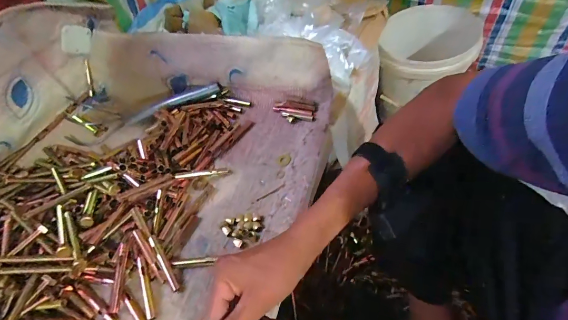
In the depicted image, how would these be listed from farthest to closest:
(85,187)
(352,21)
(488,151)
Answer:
(352,21) → (85,187) → (488,151)

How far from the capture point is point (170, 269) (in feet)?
1.31

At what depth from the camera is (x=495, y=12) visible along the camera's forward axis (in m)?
1.05

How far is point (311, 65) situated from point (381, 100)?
2.264ft

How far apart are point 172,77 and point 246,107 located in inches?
6.91

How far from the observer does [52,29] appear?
23.82 inches

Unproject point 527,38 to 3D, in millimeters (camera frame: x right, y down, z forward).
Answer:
(905, -452, 1104)

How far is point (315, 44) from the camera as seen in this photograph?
58.4 cm

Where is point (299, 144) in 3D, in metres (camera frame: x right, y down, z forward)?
(0.028, -0.027, 0.529)

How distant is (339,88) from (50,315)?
662 mm

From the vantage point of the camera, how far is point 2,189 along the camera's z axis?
0.48 m

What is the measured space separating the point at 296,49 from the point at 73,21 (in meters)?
0.50

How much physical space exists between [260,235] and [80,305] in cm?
25.0

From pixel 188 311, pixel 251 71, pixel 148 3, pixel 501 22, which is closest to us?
pixel 188 311

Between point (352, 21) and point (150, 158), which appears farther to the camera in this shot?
point (352, 21)

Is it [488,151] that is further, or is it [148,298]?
[148,298]

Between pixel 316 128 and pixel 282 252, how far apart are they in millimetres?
302

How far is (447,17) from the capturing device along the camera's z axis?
1040mm

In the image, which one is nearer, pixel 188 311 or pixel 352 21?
pixel 188 311

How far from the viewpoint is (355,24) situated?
0.95m

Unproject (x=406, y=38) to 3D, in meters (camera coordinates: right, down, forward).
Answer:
(0.432, -0.428, 1.045)

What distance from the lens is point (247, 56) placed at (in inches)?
22.33

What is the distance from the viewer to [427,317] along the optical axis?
628 mm
